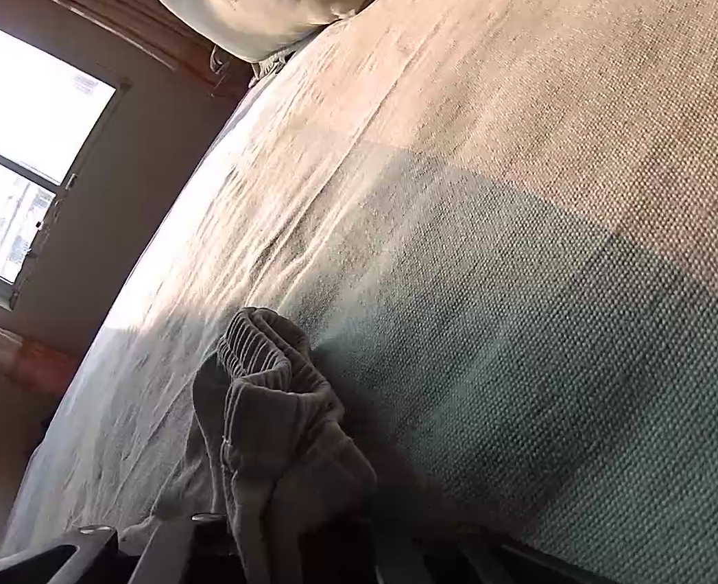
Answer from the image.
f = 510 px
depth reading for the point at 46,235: 8 feet
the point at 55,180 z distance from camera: 8 feet
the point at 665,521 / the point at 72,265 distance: 9 feet
